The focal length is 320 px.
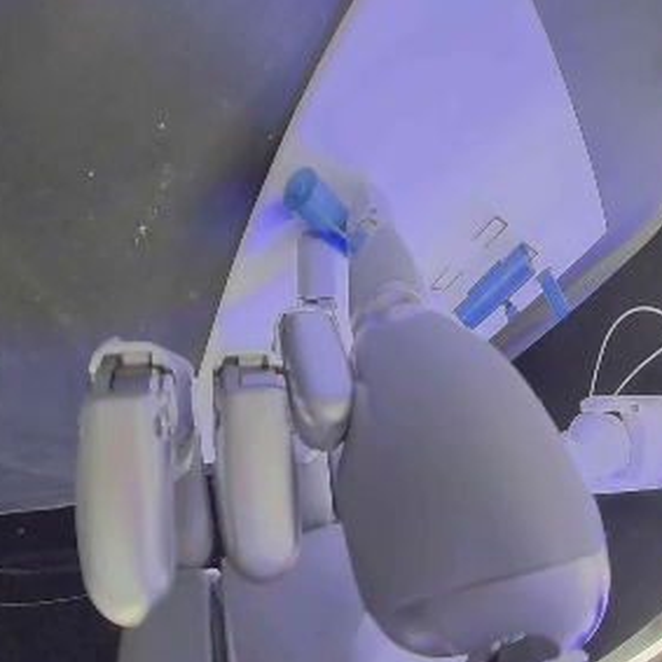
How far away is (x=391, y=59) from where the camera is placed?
8.5 centimetres

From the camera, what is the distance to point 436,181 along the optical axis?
13.4 centimetres

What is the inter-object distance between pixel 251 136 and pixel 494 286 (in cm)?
16.7

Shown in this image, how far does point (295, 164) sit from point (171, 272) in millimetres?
65

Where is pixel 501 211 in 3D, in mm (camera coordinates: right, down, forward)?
(105, -61, 171)

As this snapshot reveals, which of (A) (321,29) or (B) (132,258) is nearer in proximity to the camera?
(A) (321,29)

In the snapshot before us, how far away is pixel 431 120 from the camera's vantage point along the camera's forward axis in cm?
10.7

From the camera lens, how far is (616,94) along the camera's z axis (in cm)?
11.9

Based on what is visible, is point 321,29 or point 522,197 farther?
point 522,197

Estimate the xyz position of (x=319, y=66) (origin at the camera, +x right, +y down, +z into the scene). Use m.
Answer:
(-0.006, -0.064, 0.083)

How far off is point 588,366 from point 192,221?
0.825 m

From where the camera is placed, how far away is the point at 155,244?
0.367ft

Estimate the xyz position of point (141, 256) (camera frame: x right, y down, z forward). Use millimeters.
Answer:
(-75, -23, 112)

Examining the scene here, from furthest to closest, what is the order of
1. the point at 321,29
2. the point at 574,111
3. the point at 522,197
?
the point at 522,197 → the point at 574,111 → the point at 321,29

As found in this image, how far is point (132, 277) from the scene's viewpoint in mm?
117

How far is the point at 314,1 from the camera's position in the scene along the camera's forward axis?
0.228 ft

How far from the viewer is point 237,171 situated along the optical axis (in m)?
0.104

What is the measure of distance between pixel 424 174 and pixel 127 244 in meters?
0.123

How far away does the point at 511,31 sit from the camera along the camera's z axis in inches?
3.27

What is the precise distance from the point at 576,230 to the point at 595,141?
114 millimetres

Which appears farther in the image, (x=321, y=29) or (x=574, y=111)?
(x=574, y=111)

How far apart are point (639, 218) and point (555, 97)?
0.408m

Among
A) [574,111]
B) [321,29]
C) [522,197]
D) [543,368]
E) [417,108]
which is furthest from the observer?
[543,368]
